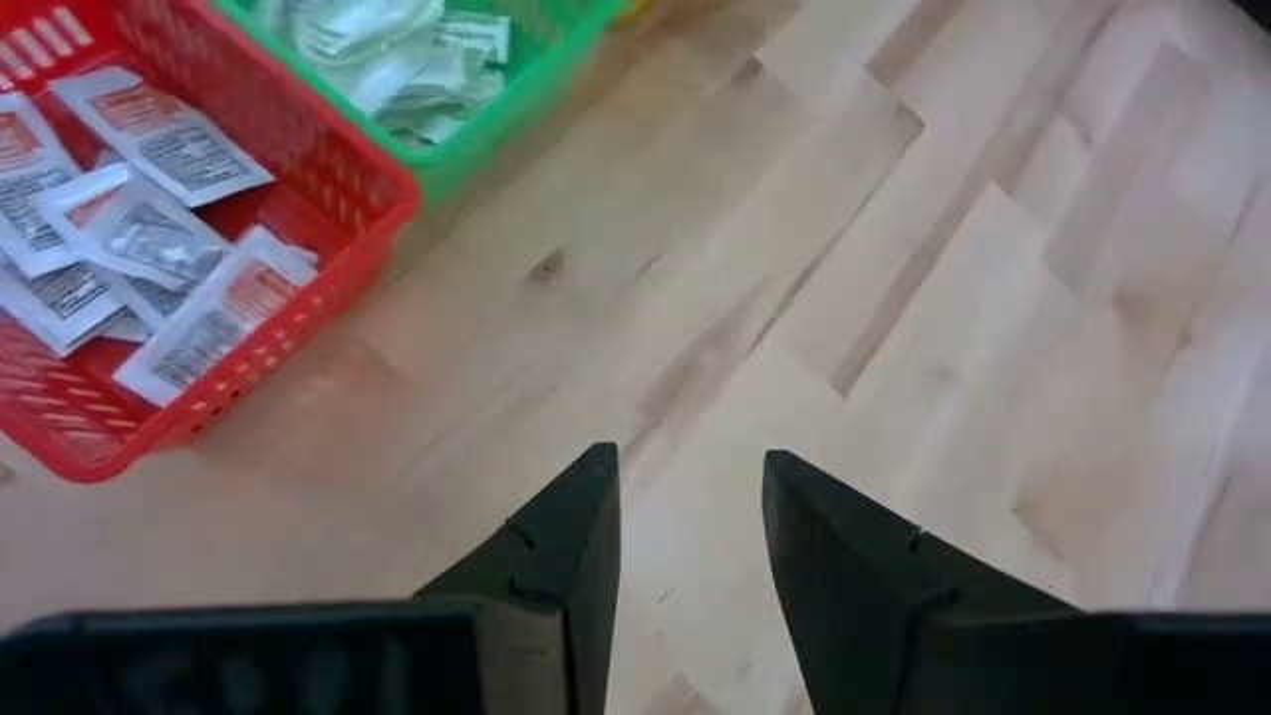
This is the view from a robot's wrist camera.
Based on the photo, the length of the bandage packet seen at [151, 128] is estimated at 6.3 cm.
